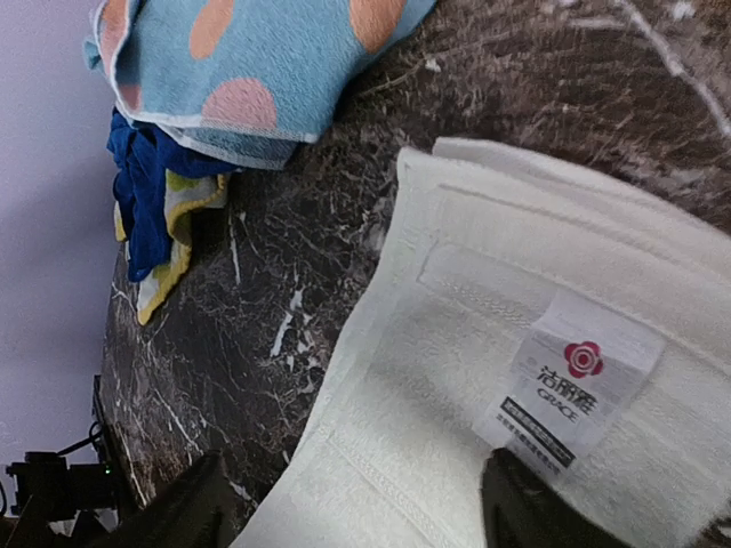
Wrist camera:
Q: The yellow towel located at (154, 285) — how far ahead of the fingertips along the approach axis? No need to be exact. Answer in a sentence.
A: Along the tool axis, the yellow towel located at (154, 285) sits beyond the tool tip by 225 millimeters.
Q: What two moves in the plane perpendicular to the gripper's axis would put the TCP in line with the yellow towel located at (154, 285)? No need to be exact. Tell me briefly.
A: Move 183 millimeters to the left and 61 millimeters down.
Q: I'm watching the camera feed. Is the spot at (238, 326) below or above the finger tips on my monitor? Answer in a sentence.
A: The spot at (238, 326) appears above the finger tips in the picture.
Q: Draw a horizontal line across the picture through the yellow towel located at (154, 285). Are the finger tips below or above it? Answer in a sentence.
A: In the picture, the finger tips are below the yellow towel located at (154, 285).
